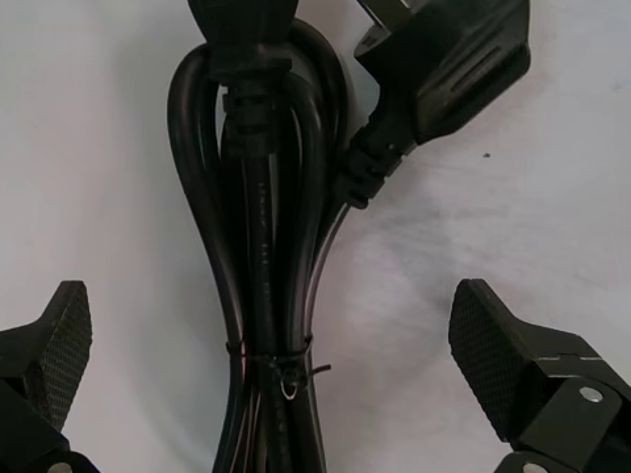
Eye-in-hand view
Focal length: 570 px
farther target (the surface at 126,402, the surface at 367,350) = surface at 126,402
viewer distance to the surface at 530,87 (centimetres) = 15
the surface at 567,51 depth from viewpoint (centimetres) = 15
